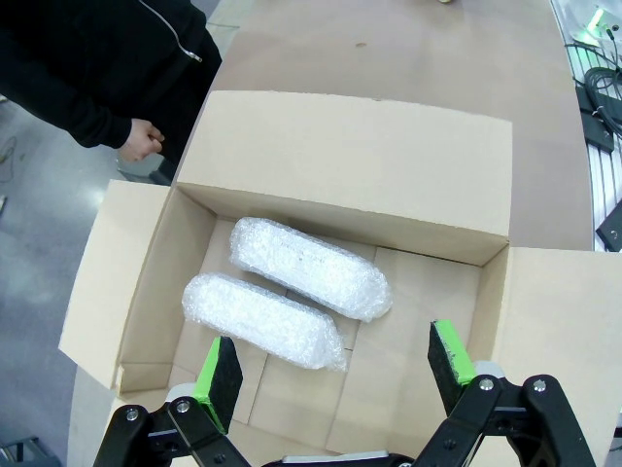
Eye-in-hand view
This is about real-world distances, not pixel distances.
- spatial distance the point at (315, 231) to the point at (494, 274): 0.202 m
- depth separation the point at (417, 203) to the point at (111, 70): 0.235 m
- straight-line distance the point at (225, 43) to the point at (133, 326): 1.996 m
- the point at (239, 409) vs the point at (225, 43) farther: the point at (225, 43)
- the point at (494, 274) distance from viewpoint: 0.313 m
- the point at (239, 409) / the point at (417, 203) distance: 0.307 m
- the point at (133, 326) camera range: 0.341 m
